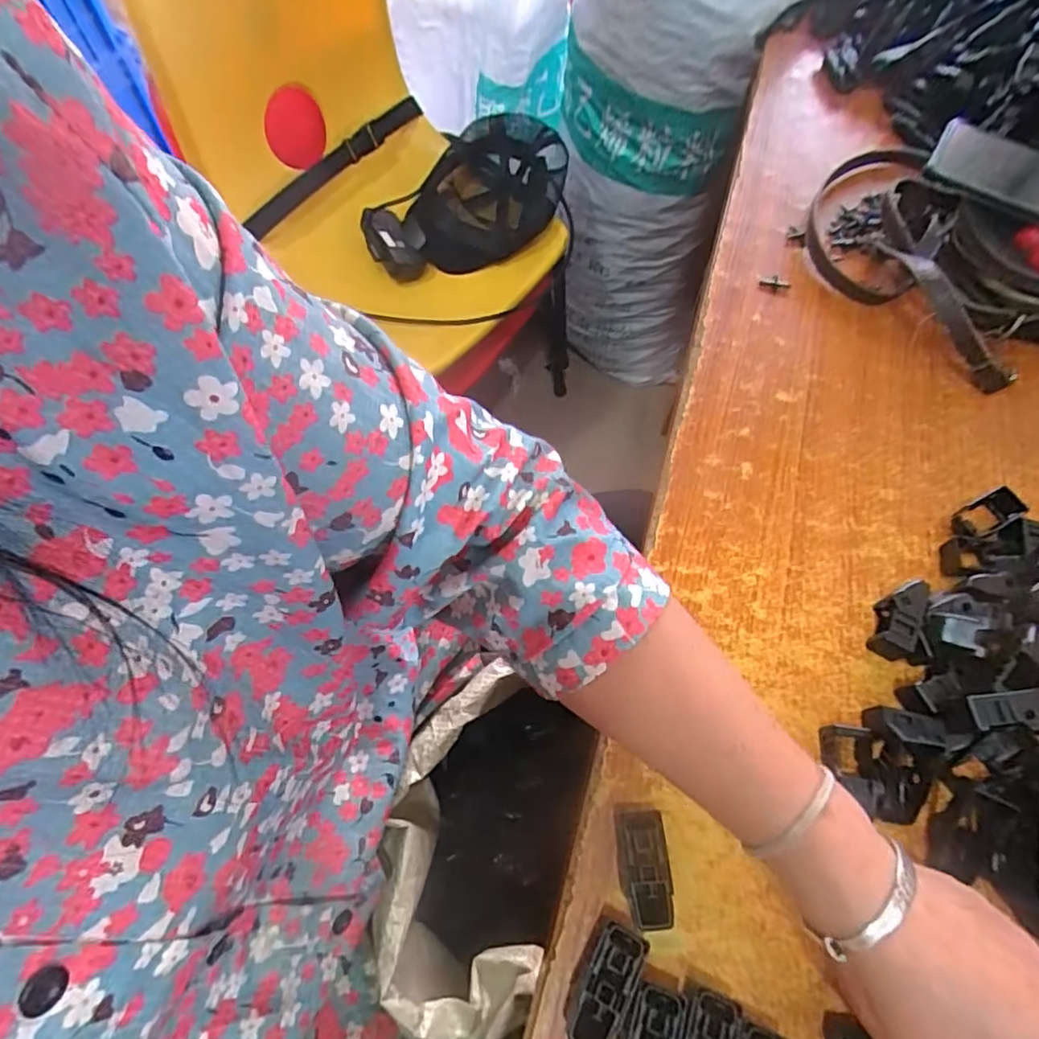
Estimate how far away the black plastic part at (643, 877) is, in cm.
29.4
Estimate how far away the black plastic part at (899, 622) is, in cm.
35.4
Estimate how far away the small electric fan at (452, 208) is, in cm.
75.8
